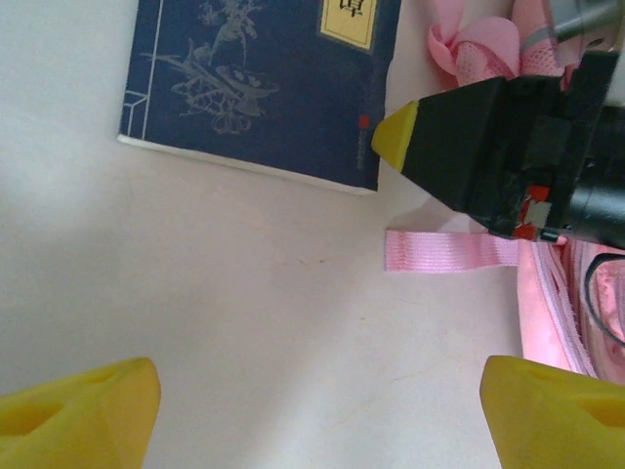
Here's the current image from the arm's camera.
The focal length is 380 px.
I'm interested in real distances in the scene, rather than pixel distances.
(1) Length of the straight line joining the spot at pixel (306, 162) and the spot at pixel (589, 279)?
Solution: The spot at pixel (589, 279) lies at a distance from the spot at pixel (306, 162) of about 203 millimeters.
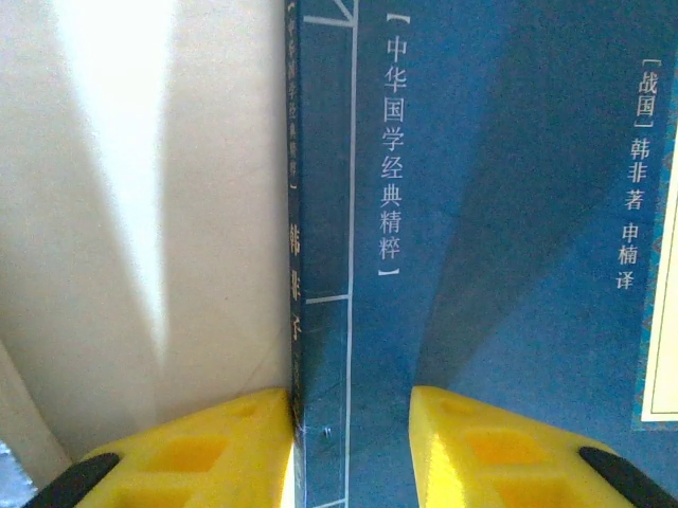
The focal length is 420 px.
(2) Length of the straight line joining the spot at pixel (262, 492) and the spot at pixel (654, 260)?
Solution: The spot at pixel (654, 260) lies at a distance from the spot at pixel (262, 492) of about 101 millimeters.
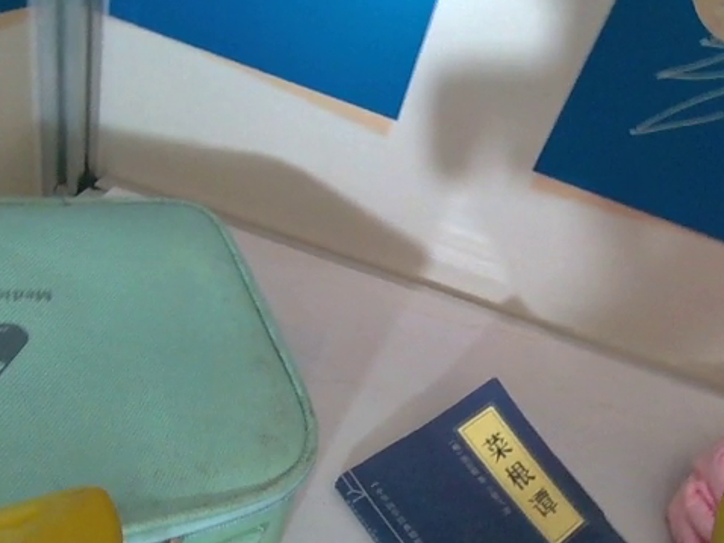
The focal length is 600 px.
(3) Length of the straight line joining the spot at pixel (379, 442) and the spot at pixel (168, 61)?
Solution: The spot at pixel (168, 61) lies at a distance from the spot at pixel (379, 442) of about 364 millimeters.
